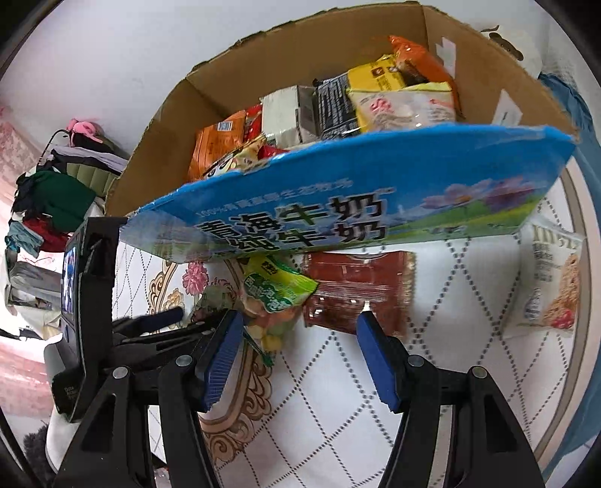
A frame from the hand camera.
What's the depth of pixel (382, 358) in this frame, in cm?

7.5

depth from camera for the point located at (338, 413)
Measure in cm.

15.4

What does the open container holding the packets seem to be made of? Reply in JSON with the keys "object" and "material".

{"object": "open box", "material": "cardboard"}

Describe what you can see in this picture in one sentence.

My black gripper with blue-padded fingers is over a white patterned surface with a few wrapped snacks on it, beside an open box filled with more packets, with a pile of clothes in the background.

Is the cardboard box located at (338, 211) nearer to the point the photo was taken from than the dark red packet located at (356, 288)?

Yes

